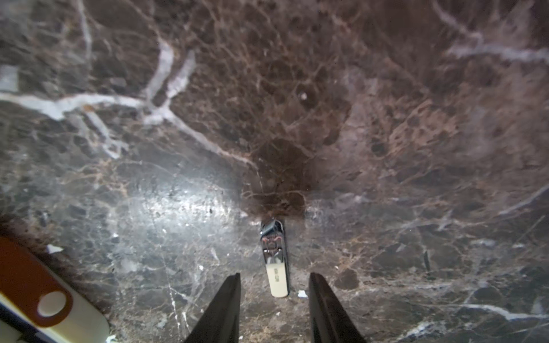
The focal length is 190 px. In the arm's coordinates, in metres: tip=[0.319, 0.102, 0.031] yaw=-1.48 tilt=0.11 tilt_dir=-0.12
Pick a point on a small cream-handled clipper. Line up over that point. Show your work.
Small cream-handled clipper: pixel (275, 261)
Going straight down, the gripper lands at: (272, 269)
Gap right in the picture ≈ 0.002 m
Gap up in the picture ≈ 0.006 m
Picture right, in the arm's axes = (cos(yaw), sin(yaw)) = (cos(-1.48), sin(-1.48)) = (0.091, -0.996)
Picture up, in the arm's axes = (-sin(yaw), cos(yaw)) = (0.996, 0.091)
Move = gap right · picture right + gap up · picture up = 0.002 · (0.091, -0.996) + 0.006 · (0.996, 0.091) = (0.006, -0.001) m
Target = tip + move = (0.319, 0.102) + (0.006, -0.001) = (0.325, 0.101) m
Distance to move = √(0.006² + (-0.001)²) = 0.006 m
Lined up to begin with (within 0.02 m)? 0.006 < 0.02, so yes
